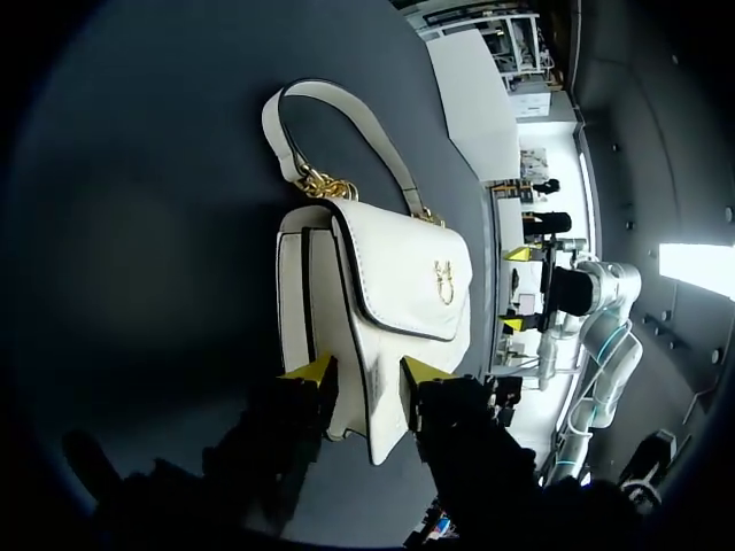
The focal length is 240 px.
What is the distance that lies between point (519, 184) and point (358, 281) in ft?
18.013

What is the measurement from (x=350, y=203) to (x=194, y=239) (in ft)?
0.252

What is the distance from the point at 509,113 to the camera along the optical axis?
13.38 inches

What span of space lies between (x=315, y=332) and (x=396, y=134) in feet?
0.774

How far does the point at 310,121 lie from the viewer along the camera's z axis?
0.476 ft

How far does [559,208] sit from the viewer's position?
372.2cm

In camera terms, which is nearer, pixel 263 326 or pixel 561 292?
pixel 263 326

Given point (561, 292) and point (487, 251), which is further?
point (487, 251)

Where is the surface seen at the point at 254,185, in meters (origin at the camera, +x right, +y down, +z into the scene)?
(-0.061, -0.048, 0.116)

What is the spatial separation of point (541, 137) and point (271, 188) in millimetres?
5801

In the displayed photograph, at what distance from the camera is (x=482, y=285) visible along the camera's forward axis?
0.689 m

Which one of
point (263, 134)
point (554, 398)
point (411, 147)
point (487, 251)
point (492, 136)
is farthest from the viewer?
point (554, 398)

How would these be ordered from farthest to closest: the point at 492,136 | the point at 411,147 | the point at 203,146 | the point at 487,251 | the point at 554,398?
1. the point at 554,398
2. the point at 487,251
3. the point at 492,136
4. the point at 411,147
5. the point at 203,146

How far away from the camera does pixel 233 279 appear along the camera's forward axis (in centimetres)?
10.9

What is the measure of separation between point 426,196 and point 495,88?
33.7 centimetres

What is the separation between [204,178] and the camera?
9.2 cm

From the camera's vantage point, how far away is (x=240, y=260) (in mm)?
112

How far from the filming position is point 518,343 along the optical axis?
3812 millimetres

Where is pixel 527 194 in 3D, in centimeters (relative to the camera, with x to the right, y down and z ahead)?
(332.1, -163.1, 404.4)

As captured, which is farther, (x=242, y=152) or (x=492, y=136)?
(x=492, y=136)

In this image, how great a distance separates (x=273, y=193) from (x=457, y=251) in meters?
0.161

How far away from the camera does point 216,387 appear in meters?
0.096

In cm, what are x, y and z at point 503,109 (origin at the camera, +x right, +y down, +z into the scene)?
(27.1, -32.6, 34.5)
